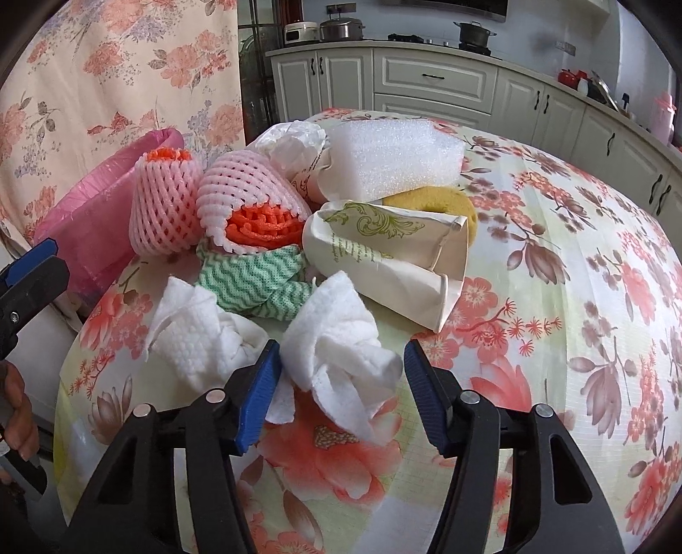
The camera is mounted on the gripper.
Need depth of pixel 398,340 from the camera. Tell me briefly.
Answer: Approximately 0.144 metres.
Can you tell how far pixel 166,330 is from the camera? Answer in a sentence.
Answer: It's about 0.095 metres away.
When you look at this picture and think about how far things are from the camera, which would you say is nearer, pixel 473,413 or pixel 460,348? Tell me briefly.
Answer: pixel 473,413
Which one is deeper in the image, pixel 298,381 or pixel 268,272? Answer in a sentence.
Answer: Pixel 268,272 is the more distant one.
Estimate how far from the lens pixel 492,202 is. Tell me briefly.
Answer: About 0.221 metres from the camera.
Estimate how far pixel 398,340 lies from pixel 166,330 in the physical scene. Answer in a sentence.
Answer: They're about 0.120 metres apart.
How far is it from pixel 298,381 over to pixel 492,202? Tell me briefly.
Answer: Around 0.237 metres, point to point.
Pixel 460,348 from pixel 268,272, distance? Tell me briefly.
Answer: Roughly 0.116 metres.
